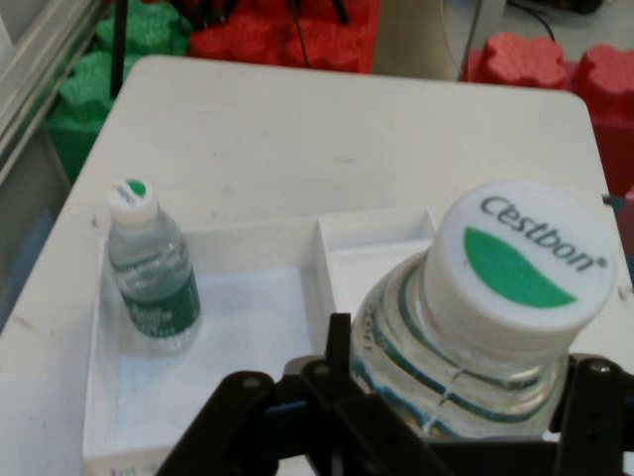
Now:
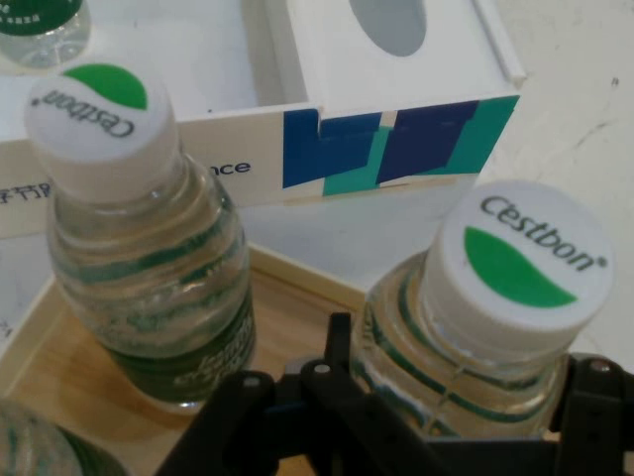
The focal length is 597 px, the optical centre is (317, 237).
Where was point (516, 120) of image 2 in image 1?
hidden
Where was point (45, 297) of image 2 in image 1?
out of view
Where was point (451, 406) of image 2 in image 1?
moved
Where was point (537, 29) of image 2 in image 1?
hidden
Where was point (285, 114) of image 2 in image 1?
hidden
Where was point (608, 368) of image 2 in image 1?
on the gripper
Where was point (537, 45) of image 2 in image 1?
hidden
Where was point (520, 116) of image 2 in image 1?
hidden
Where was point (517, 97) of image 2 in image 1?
hidden
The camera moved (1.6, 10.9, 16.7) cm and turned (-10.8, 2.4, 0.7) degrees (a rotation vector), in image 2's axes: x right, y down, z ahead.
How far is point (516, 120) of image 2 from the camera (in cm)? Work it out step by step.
In image 1: hidden, so can't triangulate
Depth by eye ≈ 38.3 cm
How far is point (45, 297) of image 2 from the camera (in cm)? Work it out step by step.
In image 1: out of view, so can't triangulate
Depth by eye ≈ 29.2 cm
